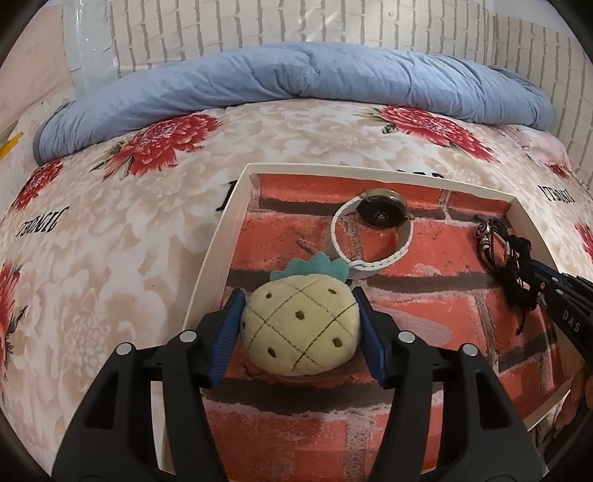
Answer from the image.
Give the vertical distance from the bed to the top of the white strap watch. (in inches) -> roughly 1.5 inches
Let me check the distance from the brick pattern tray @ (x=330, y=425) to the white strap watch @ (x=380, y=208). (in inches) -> roughly 6.1 inches
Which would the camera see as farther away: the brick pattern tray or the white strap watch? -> the white strap watch
